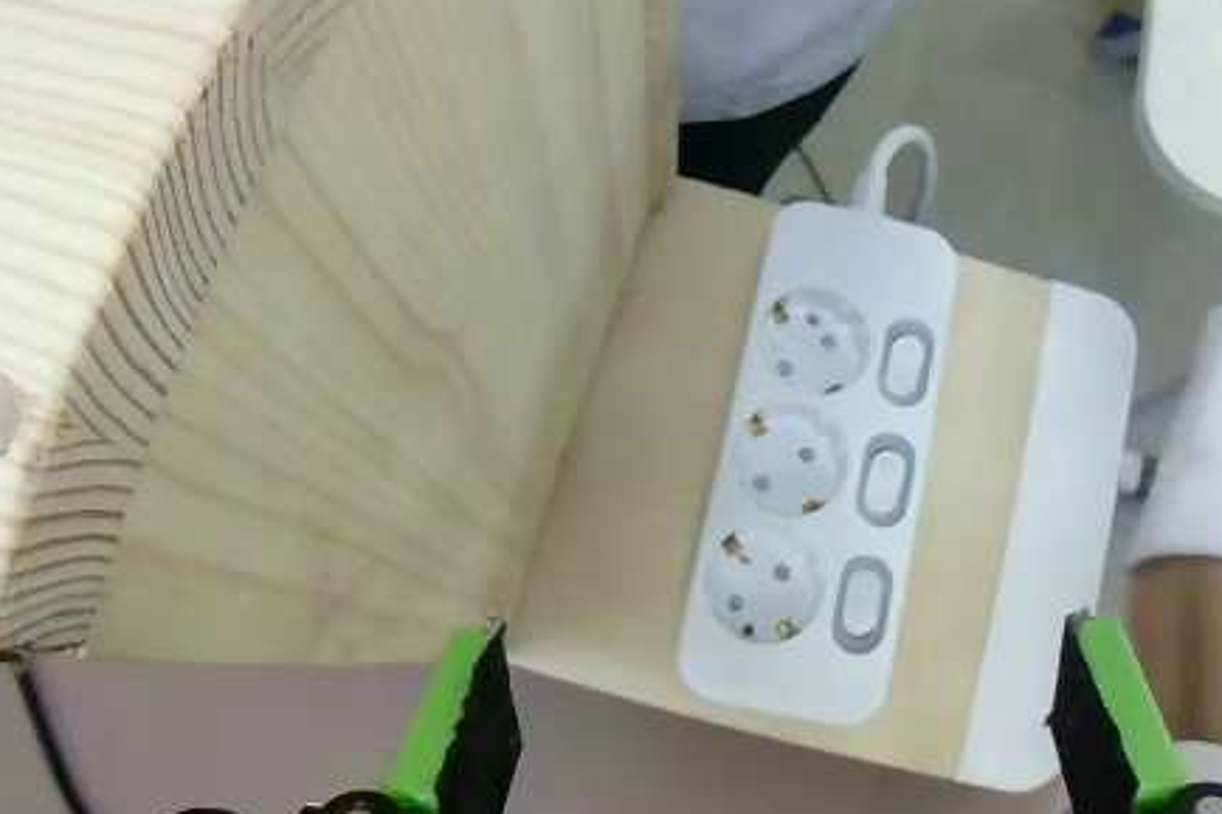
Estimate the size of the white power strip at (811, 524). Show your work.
Physical size ≈ 17.4 cm
Edges: (774, 710), (873, 215)
Apparent size = sqrt((873 - 774)^2 + (710 - 215)^2) = 505 px
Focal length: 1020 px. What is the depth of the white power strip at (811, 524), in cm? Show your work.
Depth = focal length * physical size / apparent size = 1020 * 17.4 / 505 = 35.1 cm
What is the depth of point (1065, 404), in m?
0.387
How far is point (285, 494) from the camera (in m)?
0.129
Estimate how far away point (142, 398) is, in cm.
8.8
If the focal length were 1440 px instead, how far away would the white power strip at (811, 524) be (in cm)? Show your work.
Depth = focal length * physical size / apparent size = 1440 * 17.4 / 505 = 49.6 cm
